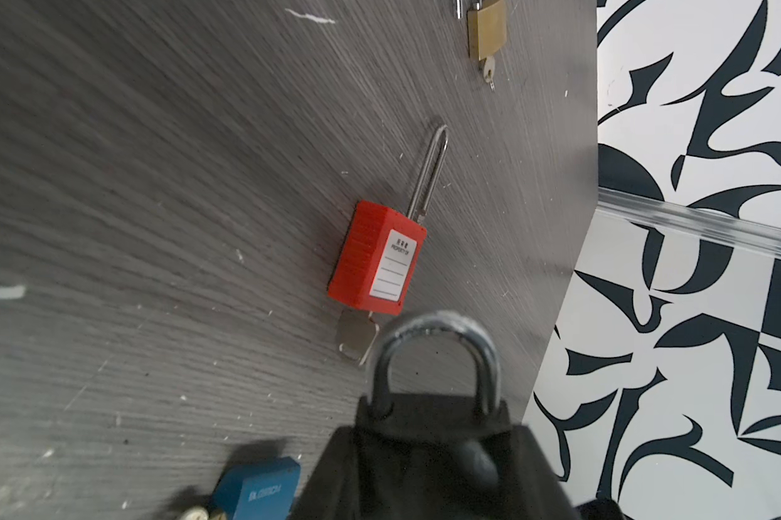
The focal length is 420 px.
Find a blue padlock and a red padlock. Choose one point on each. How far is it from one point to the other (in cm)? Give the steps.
Blue padlock: pixel (256, 491), depth ≈ 17.1 cm
Red padlock: pixel (385, 238), depth ≈ 19.4 cm
Offset in the image plane ≈ 10.8 cm
Depth offset = 19.4 − 17.1 = 2.3 cm
Distance = √(offset in the image plane² + depth offset²) = √(10.8² + 2.3²) = 11.0 cm
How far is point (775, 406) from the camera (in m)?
0.636
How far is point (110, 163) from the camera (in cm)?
11.3
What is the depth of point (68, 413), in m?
0.118
